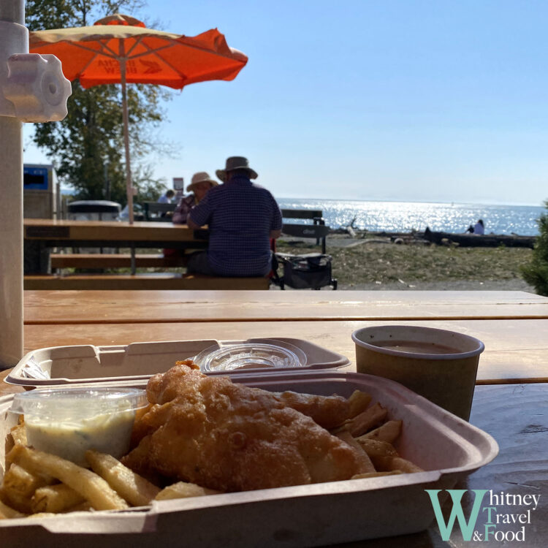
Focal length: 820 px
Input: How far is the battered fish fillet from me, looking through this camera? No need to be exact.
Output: 37cm.
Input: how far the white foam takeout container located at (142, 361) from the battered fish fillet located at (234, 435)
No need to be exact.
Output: 21cm.
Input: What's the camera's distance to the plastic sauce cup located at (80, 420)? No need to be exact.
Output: 38cm.
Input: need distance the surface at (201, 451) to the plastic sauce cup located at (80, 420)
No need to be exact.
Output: 6cm.
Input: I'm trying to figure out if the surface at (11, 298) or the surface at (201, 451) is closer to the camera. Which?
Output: The surface at (201, 451).
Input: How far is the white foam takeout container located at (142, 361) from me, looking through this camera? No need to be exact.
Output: 57cm.
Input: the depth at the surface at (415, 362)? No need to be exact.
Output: 46cm.
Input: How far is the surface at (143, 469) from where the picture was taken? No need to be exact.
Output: 39cm.
